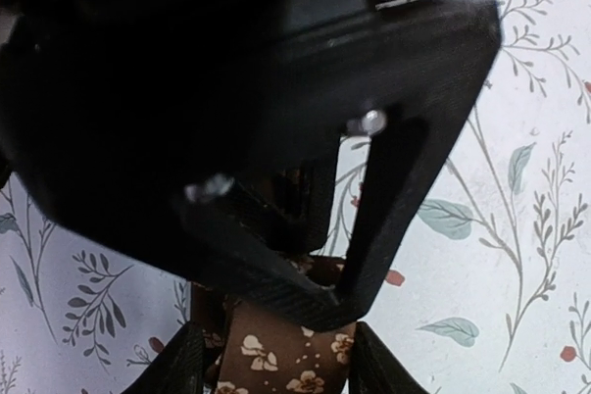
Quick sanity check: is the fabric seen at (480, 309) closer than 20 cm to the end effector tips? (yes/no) yes
